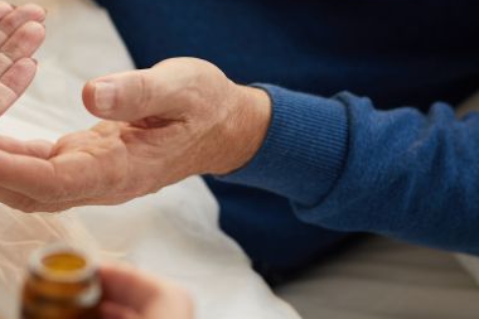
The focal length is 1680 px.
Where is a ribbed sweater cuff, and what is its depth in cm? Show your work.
Position in the image: (298, 148)
Edge pixels: (274, 192), (325, 98)
Apparent size = sqrt((325 - 274)^2 + (192 - 98)^2) = 107 px
Physical size: about 7.5 cm
Depth = focal length * physical size / apparent size = 1680 * 7.5 / 107 = 117.8 cm
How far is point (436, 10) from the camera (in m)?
1.39
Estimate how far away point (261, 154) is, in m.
1.17
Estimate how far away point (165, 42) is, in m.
1.37
